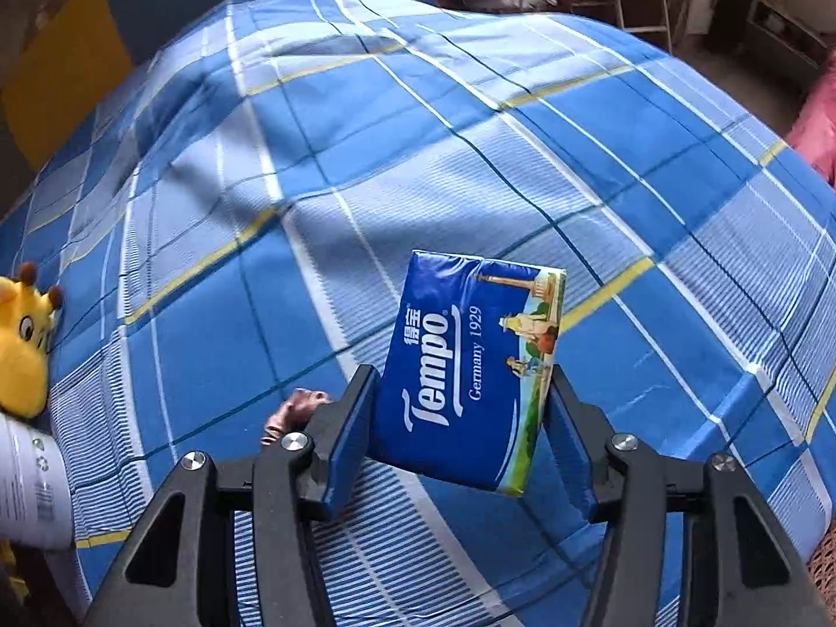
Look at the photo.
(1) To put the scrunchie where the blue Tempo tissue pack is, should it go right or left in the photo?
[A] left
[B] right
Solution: B
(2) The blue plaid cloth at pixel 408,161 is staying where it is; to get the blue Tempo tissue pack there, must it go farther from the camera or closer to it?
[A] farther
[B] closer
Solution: A
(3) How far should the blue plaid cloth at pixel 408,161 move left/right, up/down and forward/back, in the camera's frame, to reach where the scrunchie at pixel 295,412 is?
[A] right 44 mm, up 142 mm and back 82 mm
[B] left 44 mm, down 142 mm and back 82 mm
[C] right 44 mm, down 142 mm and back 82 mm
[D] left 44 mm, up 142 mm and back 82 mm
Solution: B
